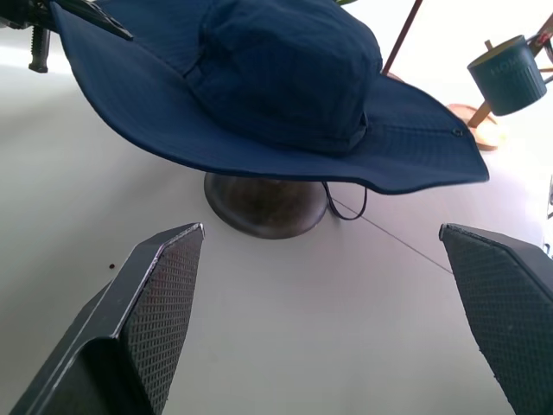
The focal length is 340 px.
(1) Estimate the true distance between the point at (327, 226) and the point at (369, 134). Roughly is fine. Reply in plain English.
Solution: Around 0.13 m.
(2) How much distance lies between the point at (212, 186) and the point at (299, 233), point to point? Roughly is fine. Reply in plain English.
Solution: I get 0.11 m.
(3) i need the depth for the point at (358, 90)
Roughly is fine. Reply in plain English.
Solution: Somewhere near 0.25 m.
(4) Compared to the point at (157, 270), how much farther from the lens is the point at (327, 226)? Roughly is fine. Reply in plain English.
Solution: Estimated 0.32 m.
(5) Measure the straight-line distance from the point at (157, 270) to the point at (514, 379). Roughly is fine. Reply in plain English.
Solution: 0.08 m
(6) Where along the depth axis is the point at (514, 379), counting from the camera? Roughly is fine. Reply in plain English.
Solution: Close to 0.07 m.
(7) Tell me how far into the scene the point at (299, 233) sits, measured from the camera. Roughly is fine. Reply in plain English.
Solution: Around 0.37 m.
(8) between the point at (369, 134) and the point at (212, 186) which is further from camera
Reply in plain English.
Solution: Farther: the point at (212, 186)
